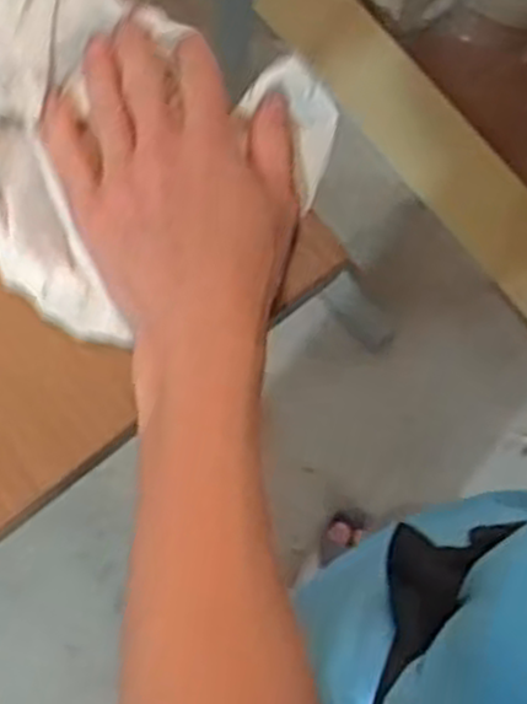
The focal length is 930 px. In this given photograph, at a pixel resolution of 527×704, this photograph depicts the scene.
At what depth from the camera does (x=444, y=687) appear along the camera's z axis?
386mm

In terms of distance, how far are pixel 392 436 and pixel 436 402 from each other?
0.310 feet

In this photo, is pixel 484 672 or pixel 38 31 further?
pixel 38 31

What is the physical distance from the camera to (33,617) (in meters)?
1.34

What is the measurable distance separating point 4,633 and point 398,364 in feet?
2.28

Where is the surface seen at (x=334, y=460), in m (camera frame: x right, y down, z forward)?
(0.110, 0.162, 1.456)

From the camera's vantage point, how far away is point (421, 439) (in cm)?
149.1

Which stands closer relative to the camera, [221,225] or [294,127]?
[221,225]

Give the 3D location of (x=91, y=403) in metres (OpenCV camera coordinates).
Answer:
(-0.076, 0.022, 0.419)

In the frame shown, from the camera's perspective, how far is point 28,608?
1.34m

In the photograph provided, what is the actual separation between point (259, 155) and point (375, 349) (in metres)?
1.07

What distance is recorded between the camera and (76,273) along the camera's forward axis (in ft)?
1.37

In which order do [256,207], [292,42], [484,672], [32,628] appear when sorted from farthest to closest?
1. [292,42]
2. [32,628]
3. [256,207]
4. [484,672]

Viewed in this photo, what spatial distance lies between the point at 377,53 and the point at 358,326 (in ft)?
1.69

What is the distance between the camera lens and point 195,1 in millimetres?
1718

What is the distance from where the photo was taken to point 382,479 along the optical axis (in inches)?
57.95

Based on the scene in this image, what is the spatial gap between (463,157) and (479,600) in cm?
131.4

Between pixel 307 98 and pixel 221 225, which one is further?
pixel 307 98

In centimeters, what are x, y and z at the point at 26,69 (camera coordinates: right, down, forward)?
(-11.0, -13.2, 42.4)

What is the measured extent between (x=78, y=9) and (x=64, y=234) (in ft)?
0.36

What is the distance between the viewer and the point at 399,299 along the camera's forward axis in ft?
4.91

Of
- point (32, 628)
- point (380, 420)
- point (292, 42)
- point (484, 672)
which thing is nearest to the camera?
point (484, 672)

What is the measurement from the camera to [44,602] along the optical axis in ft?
4.39
